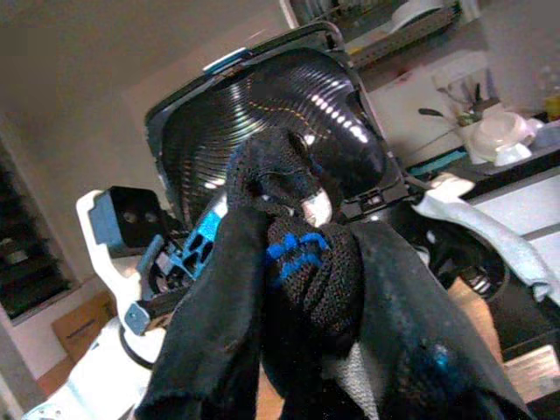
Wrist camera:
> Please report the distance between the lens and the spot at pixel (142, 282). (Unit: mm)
Maybe 193mm.
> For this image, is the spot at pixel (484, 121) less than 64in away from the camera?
yes
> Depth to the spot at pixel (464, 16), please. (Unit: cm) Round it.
Depth: 116cm.
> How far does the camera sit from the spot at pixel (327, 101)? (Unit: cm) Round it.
I'd estimate 68cm.
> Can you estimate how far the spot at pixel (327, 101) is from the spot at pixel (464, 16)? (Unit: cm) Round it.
They're about 82cm apart.
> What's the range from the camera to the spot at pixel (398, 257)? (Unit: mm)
Roughly 73mm.
